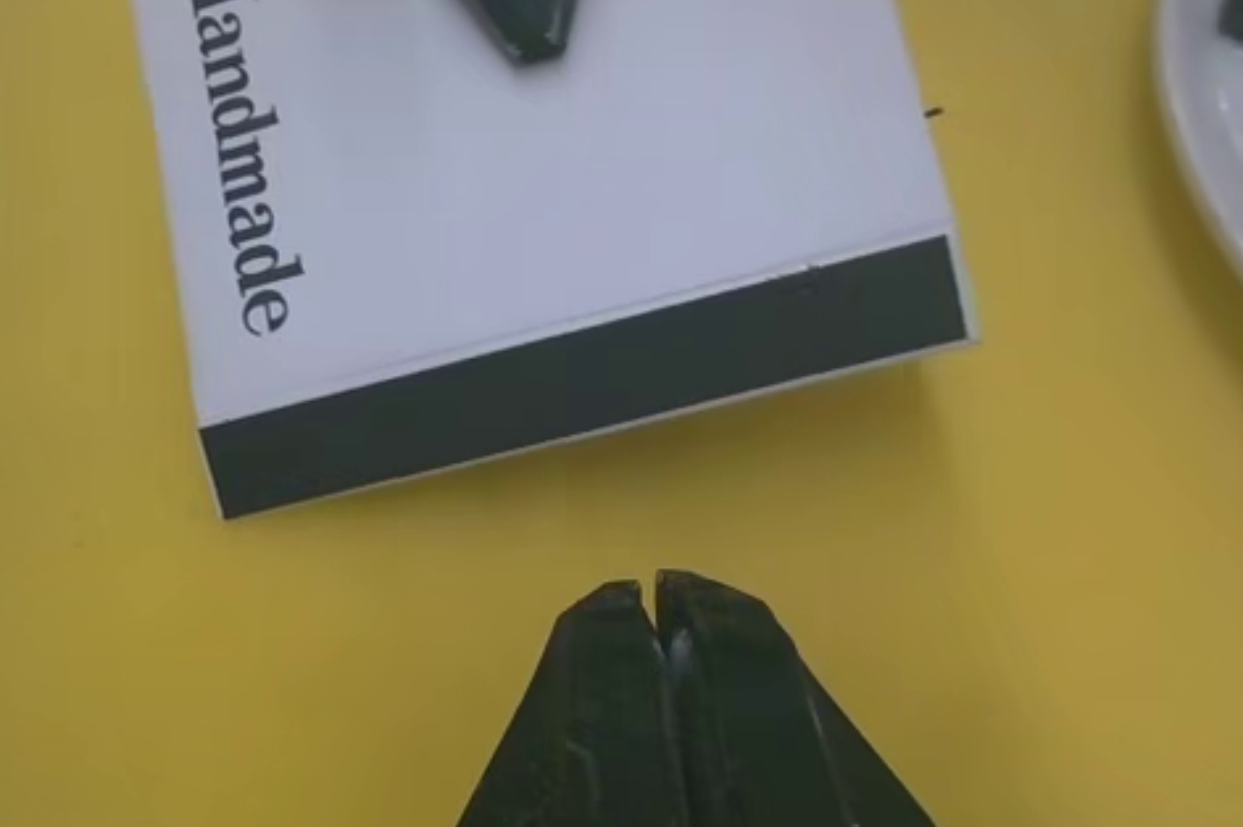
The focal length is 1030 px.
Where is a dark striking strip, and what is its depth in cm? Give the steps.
Pixel: (878, 306)
Opposite edges: (210, 473), (956, 287)
Span in pixels = √((956 − 210)² + (473 − 287)²) = 769 px
Real span ≈ 8.3 cm
Depth = focal length × real span / span in pixels = 1030 × 8.3 / 769 = 11.1 cm
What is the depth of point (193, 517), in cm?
11.7
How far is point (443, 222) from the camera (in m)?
0.114
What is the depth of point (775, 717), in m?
0.073
